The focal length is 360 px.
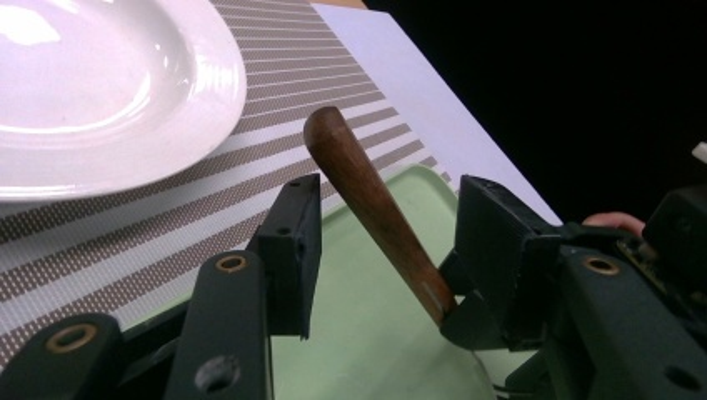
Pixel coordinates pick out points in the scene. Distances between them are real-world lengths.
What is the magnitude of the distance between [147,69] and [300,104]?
119 millimetres

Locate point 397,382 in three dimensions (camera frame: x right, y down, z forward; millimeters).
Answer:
(26, 109, 215)

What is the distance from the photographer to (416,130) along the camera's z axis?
40.0cm

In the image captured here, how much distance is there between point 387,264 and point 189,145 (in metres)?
0.153

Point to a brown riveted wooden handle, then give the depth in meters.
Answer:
(367,200), 0.103 meters

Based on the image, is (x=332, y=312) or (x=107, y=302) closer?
(x=107, y=302)

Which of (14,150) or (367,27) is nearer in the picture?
(14,150)

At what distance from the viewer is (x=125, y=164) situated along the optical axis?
0.158 m

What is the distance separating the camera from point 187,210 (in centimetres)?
19.8

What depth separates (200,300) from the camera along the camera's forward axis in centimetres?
6.1

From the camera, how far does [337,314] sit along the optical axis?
0.707 ft

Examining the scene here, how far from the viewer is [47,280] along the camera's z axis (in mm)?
147

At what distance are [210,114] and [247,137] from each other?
51 mm

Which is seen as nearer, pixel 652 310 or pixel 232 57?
pixel 652 310

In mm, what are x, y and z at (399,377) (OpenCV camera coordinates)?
(28, 107, 218)

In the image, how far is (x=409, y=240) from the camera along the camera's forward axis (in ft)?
0.371

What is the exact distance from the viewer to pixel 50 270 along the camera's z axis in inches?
5.87

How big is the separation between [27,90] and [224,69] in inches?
3.81

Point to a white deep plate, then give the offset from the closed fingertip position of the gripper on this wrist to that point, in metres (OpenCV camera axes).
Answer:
(102, 92), offset (-0.147, -0.061, 0.084)
